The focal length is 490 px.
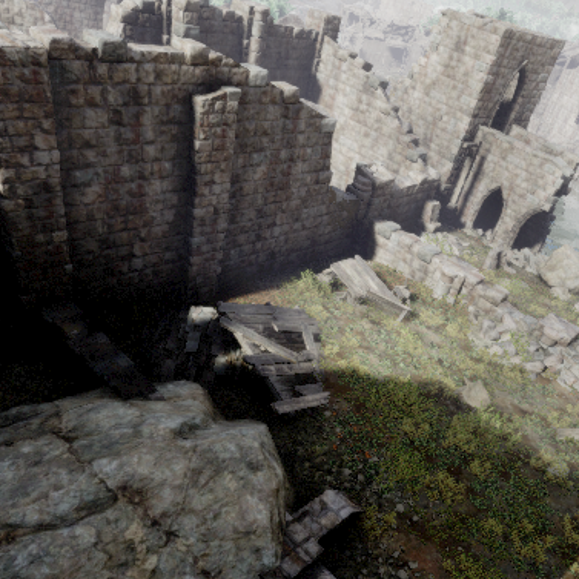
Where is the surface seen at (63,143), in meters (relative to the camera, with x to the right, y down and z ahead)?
(-5.24, -3.28, 12.64)

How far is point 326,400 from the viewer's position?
13.8 meters

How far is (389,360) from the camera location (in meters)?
16.0

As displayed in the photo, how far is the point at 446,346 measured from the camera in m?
17.3

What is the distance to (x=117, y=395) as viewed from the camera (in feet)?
37.5

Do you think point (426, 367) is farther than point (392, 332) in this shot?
No

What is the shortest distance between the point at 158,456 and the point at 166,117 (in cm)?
911

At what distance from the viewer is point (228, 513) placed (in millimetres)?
8551

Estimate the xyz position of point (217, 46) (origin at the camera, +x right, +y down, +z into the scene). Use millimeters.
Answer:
(-3201, -10905, 25116)

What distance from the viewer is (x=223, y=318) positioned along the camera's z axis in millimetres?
13977

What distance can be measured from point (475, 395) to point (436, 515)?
16.7 ft

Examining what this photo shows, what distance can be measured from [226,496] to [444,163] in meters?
25.9

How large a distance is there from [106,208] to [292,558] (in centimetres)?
1031

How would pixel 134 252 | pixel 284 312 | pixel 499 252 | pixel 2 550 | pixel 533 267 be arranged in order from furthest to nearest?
pixel 533 267 > pixel 499 252 > pixel 284 312 > pixel 134 252 > pixel 2 550

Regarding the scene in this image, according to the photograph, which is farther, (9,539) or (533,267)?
(533,267)

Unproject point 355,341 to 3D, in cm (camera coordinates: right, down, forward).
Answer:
(229, 186, 1661)

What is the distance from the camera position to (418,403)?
13.6 metres

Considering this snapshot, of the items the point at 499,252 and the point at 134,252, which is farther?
the point at 499,252

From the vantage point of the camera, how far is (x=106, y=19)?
32.3m

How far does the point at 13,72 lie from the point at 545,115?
68345mm

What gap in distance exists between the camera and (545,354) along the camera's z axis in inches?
684

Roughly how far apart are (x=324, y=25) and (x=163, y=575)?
91.4 ft

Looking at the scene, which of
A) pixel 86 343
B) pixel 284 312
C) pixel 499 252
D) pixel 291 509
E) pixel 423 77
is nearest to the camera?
pixel 291 509
